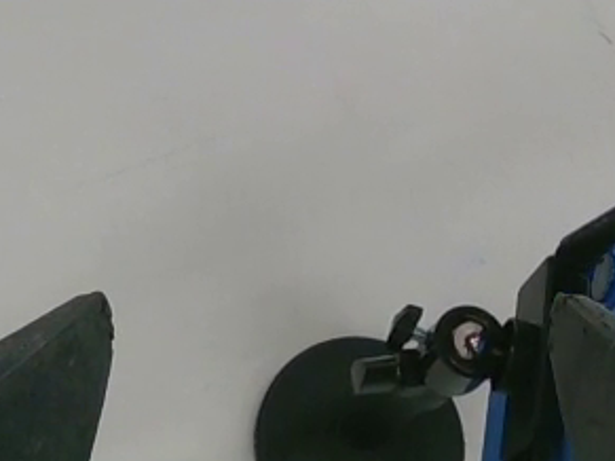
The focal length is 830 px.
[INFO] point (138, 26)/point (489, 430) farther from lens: point (138, 26)
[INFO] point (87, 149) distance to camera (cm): 50.2
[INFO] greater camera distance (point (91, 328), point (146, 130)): point (146, 130)
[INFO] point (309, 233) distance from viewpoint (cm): 50.1
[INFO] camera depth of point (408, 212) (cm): 51.9
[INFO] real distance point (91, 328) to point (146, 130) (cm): 38.6
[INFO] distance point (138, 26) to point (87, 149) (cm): 9.9
